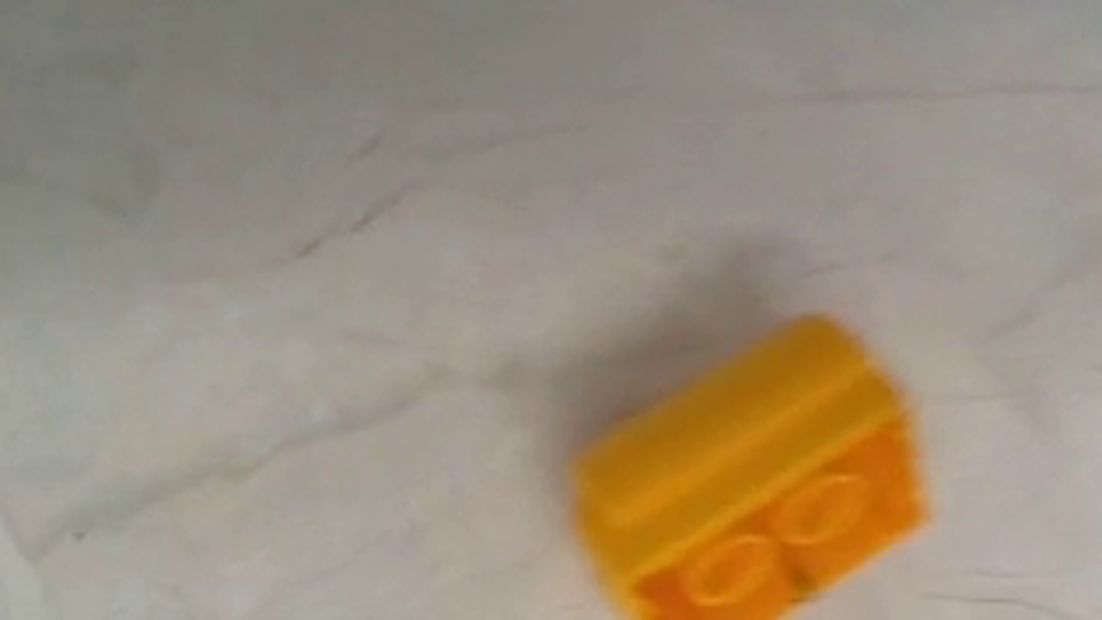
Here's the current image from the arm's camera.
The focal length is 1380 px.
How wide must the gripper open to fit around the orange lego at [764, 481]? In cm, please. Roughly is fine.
5
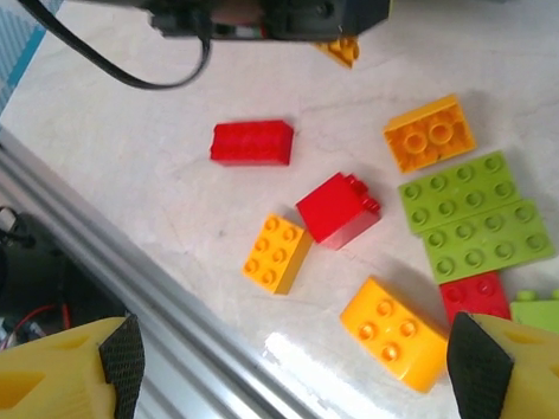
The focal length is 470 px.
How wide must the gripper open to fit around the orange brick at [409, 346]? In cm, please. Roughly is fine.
3
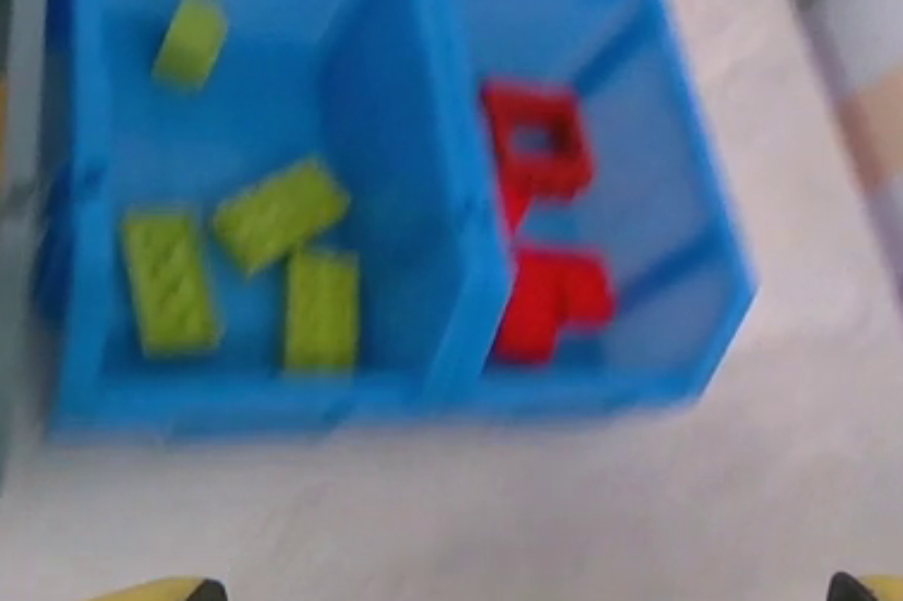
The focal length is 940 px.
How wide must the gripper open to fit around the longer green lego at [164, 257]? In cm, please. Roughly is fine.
3
